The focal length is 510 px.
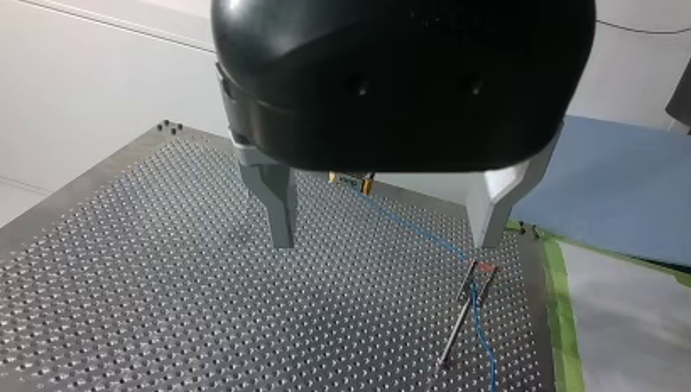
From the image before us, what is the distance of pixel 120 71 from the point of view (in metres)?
1.59

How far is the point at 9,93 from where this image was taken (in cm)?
171.8

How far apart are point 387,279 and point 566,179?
0.64m

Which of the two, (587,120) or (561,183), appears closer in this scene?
(561,183)

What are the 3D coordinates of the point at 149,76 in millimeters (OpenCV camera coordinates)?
(-596, -362, 1581)

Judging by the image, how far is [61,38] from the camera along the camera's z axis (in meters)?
1.58

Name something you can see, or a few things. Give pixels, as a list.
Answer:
- clip (480,269)
- blue cable (414,228)
- thin post (457,325)

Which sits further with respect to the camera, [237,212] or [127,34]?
[127,34]

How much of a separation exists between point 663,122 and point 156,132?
143.3 cm

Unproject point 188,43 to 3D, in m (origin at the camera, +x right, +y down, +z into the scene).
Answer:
(-0.457, -0.444, 1.513)

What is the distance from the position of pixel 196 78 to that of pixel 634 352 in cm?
131.2

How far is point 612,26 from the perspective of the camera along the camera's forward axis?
1455 millimetres

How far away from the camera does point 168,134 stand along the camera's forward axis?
1.06 m

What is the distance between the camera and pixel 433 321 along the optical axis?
0.74 meters

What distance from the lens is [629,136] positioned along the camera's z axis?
1347 mm

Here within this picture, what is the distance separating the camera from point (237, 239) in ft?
2.64

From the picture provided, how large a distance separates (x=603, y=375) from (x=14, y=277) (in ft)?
2.62

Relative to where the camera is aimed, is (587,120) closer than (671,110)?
Yes
